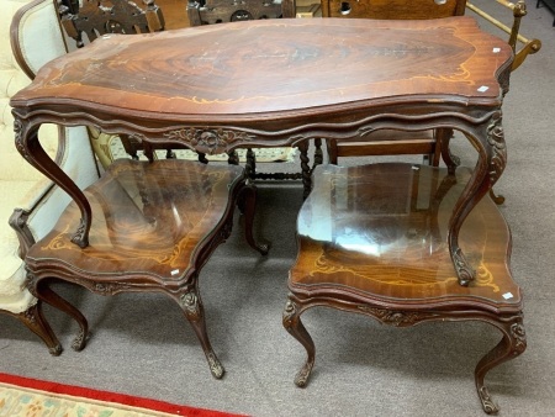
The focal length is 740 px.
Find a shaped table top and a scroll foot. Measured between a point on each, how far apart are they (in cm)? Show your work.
Shaped table top: pixel (278, 68), depth ≈ 161.9 cm
Scroll foot: pixel (463, 268), depth ≈ 157.1 cm
Gap across the image ≈ 58.9 cm
Depth gap = 161.9 − 157.1 = 4.8 cm
Straight-line distance = √(gap across the image² + depth gap²) = √(58.9² + 4.8²) = 59.1 cm
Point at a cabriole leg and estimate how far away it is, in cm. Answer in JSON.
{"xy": [200, 328], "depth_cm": 178.0}
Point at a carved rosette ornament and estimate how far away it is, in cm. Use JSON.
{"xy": [209, 138], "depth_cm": 151.9}
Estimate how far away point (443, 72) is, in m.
1.487
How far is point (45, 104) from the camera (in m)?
1.609
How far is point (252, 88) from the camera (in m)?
1.553
